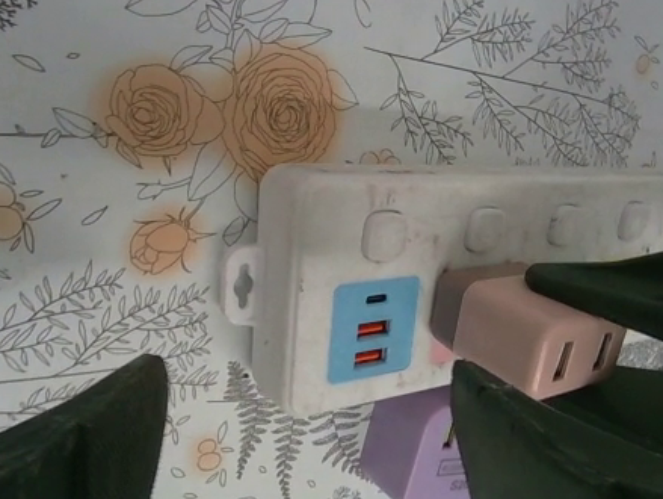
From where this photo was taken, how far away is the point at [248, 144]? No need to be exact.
19cm

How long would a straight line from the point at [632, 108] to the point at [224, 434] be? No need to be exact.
23cm

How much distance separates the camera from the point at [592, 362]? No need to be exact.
18cm

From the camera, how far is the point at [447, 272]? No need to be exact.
20cm

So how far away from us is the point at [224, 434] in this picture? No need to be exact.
21cm

